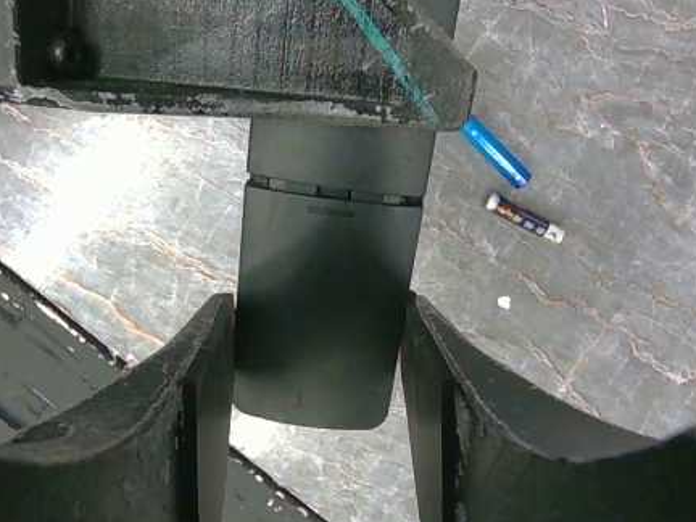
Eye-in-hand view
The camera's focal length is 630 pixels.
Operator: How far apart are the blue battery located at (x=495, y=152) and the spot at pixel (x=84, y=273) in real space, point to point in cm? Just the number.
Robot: 21.3
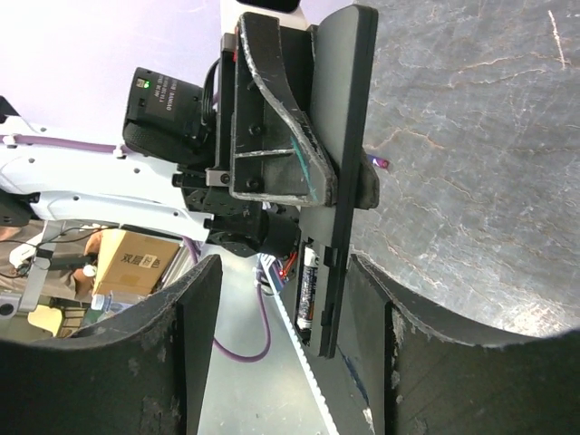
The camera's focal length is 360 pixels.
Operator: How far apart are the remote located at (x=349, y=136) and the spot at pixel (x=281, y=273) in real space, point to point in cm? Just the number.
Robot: 42.2
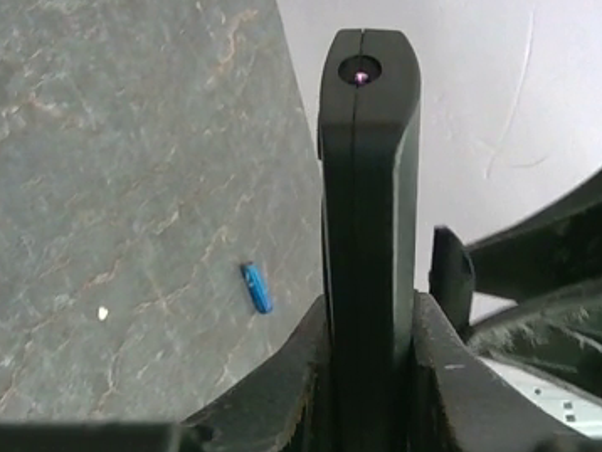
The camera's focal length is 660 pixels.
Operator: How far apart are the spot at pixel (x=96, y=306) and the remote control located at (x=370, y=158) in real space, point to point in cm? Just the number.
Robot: 27.3
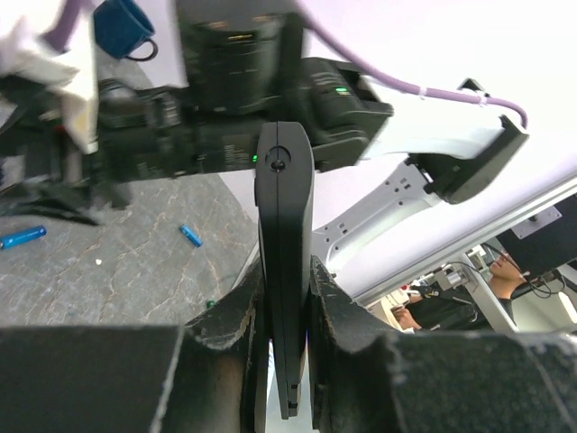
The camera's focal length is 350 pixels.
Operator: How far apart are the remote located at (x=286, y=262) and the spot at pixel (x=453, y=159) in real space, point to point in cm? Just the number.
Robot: 38.3
